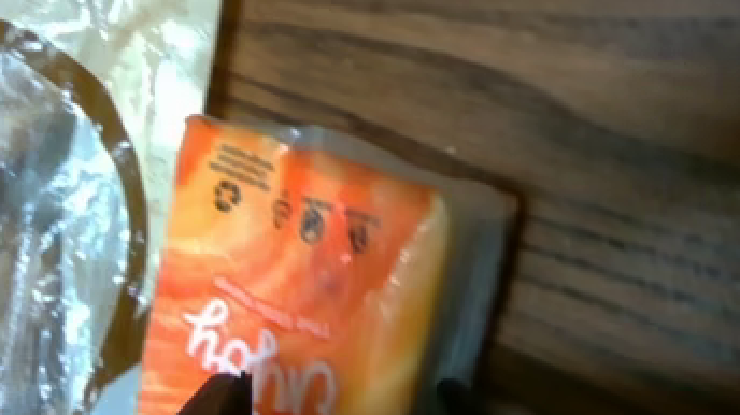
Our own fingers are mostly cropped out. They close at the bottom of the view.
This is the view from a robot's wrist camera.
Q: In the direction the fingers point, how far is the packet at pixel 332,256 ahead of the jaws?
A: 0.8 cm
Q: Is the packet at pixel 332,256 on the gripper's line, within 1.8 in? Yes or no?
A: yes
